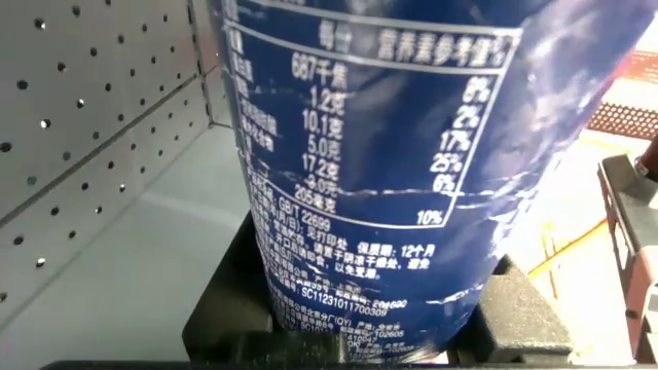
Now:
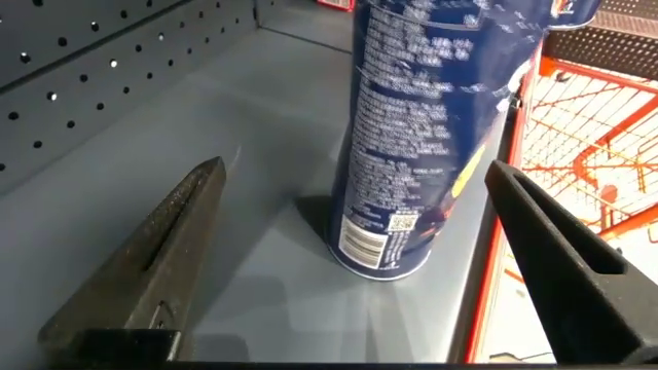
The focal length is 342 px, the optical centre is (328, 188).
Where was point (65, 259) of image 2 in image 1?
out of view
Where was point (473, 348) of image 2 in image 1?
out of view
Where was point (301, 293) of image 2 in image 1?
out of view
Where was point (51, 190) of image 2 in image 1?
out of view
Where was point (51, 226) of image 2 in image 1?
out of view
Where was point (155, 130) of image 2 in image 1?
[114, 278]
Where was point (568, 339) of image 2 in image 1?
on the gripper
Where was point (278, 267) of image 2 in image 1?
out of view
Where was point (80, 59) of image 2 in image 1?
[15, 221]
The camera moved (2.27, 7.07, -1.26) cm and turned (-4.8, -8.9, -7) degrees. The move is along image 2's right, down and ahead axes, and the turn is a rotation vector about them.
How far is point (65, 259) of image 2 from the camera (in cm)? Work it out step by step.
Match in image 1: out of view, so can't triangulate
Depth by eye ≈ 19.0 cm
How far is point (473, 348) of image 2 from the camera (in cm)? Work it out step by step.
Match in image 1: out of view, so can't triangulate
Depth by eye ≈ 16.6 cm
